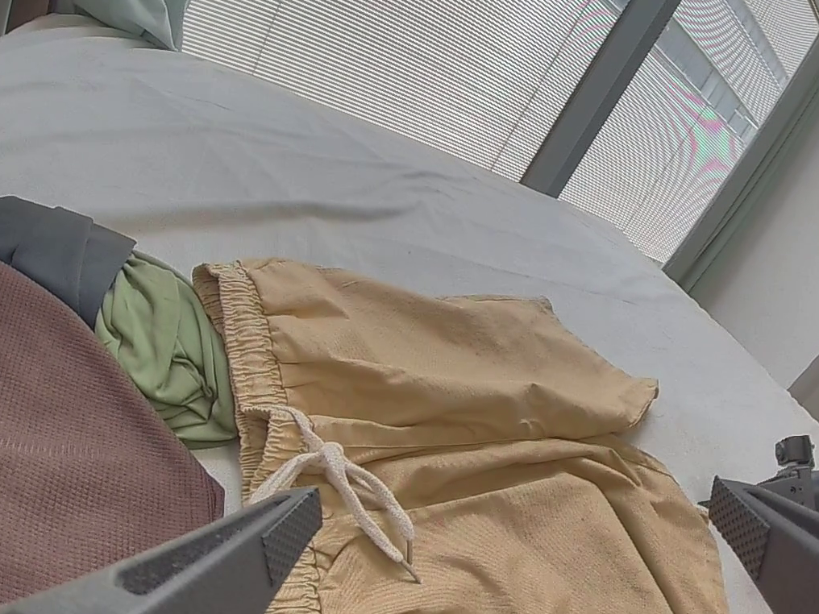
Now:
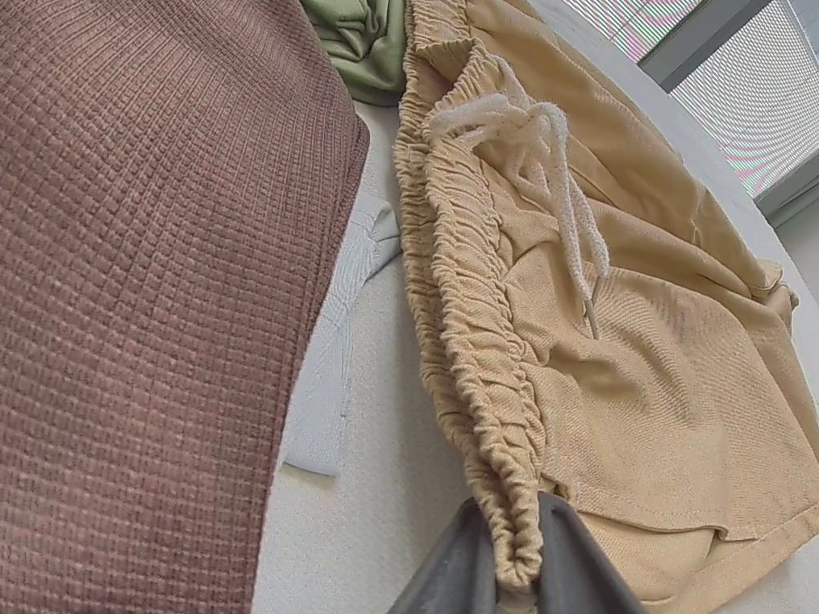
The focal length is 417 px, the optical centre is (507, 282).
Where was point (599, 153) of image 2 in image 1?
[406, 422]
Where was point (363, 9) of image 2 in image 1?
[198, 381]
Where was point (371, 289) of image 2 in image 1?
hidden
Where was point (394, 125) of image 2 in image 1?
[246, 458]
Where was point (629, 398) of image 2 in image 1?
out of view
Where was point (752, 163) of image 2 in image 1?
[664, 218]
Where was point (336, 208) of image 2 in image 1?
hidden
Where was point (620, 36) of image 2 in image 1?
[508, 144]
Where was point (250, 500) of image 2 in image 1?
out of view
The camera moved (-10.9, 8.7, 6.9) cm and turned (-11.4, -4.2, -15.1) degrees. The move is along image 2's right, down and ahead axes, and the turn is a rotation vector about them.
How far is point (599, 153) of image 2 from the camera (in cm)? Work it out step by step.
Match in image 1: (406, 422)
Lens distortion: small
With the camera's turn undone = (406, 422) rotated by (11.4, 4.2, 15.1) degrees = (420, 309)
Shift in x = 420 - 599 = -179 px
Pixels from centre = 420 - 507 = -87 px
Depth = (focal length × move right - pixels from centre × move ahead) / shift = (417 × (-10.9) - (-87) × 6.9) / (-179) = (-4545.3 - (-600.3)) / (-179) = -3945 / (-179) = 22.0 cm
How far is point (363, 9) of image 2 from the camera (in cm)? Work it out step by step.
Match in image 1: (198, 381)
Lens distortion: too large to triangulate
Estimated depth ≈ 15.7 cm
